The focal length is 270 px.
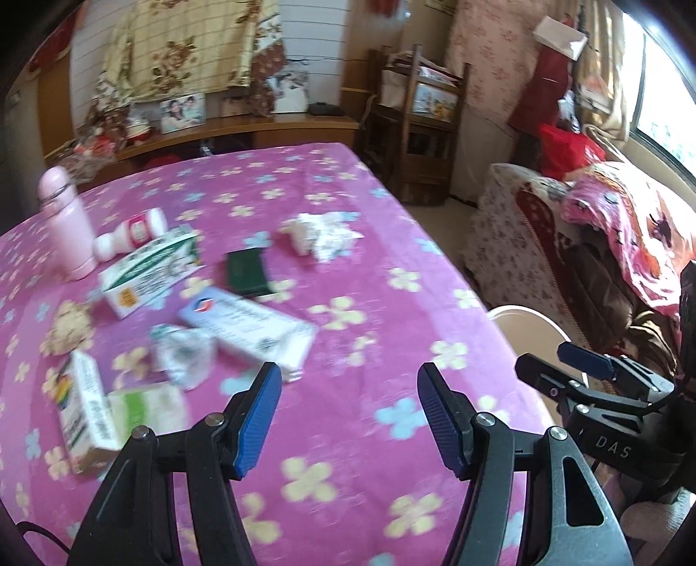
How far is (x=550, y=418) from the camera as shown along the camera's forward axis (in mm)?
195

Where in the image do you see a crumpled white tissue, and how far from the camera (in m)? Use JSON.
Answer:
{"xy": [323, 233], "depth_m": 0.303}

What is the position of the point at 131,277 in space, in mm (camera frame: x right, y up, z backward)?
(-212, 22, -199)

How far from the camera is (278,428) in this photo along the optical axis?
0.176 meters

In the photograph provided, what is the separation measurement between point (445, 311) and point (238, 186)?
0.405 m

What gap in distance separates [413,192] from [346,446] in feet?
4.562

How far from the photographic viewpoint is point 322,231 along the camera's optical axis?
0.304 m

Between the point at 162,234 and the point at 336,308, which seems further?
the point at 162,234

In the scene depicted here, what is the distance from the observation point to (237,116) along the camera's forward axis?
1163 millimetres

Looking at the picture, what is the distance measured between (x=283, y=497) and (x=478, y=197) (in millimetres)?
1742

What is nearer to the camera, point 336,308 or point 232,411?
point 232,411

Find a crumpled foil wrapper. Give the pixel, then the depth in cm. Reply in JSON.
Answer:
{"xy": [183, 355], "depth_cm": 18.2}

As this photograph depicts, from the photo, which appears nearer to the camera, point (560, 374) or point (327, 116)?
point (560, 374)

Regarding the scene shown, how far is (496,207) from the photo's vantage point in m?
0.775

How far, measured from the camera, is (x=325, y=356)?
22.3 cm

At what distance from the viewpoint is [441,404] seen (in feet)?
0.277

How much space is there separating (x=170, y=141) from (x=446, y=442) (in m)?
1.465

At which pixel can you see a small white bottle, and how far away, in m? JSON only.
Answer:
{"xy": [130, 233], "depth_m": 0.254}

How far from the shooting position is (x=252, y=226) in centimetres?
34.2

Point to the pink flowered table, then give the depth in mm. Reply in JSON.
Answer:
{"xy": [357, 436], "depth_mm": 179}

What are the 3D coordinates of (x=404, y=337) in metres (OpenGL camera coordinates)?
(0.054, -0.036, -0.247)

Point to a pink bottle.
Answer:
[65,221]

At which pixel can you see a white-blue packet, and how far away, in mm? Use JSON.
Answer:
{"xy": [249, 328], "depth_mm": 211}
